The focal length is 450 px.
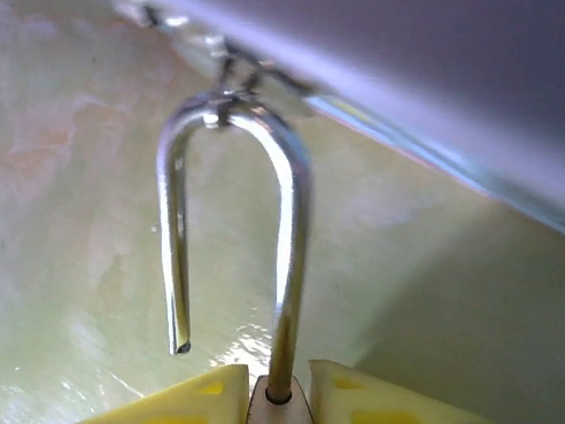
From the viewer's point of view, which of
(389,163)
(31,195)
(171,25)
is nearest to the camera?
(389,163)

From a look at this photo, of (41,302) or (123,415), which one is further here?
(41,302)

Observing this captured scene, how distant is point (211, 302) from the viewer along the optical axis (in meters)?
0.109

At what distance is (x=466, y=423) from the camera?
0.217ft

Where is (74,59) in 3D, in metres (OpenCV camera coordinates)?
(-0.063, -0.046, 0.132)

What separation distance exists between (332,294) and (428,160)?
34 mm

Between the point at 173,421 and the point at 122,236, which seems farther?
the point at 122,236

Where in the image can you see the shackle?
[291, 231]

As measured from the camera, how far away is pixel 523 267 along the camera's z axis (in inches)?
3.23

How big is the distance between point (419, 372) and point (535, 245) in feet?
0.107

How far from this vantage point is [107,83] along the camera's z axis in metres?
0.126

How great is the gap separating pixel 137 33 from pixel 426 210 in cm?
9.0

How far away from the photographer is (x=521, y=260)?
0.082m

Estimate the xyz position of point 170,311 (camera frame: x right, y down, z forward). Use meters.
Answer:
(-0.029, 0.025, 0.114)

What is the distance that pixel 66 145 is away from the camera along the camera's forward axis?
0.132 meters

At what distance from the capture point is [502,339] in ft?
0.273

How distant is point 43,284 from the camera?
0.134m

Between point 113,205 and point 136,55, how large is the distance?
0.042 m
